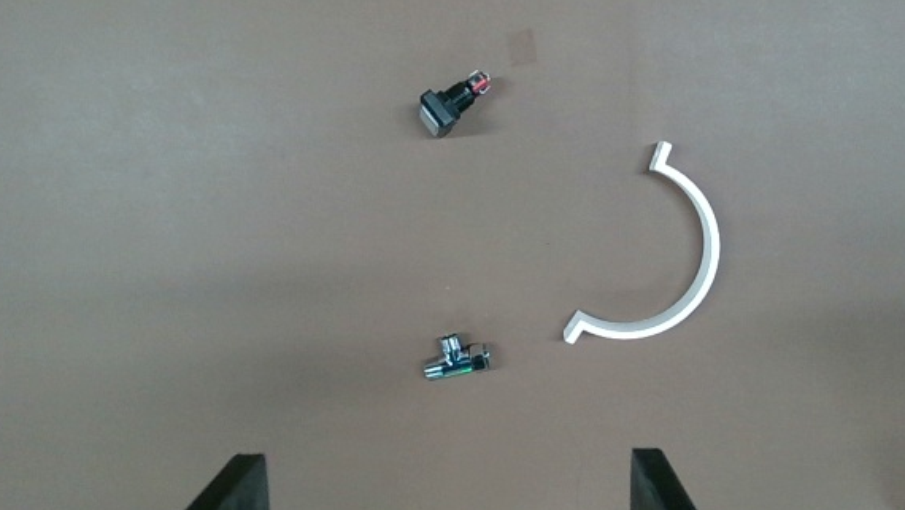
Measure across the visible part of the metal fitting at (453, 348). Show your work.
Physical size ≈ 3.8 cm
Endpoints: (451, 334), (459, 374)
Size in pixels = √((459 - 451)² + (374 - 334)²) = 41 px
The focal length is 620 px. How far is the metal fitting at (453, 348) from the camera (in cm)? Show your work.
Depth = focal length · physical size / size in pixels = 620 · 3.8 / 41 = 57.5 cm
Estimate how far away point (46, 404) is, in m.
0.594
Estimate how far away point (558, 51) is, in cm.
53.4
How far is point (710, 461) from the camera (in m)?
0.571
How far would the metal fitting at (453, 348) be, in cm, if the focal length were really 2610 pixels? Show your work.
Depth = focal length · physical size / size in pixels = 2610 · 3.8 / 41 = 241.9 cm
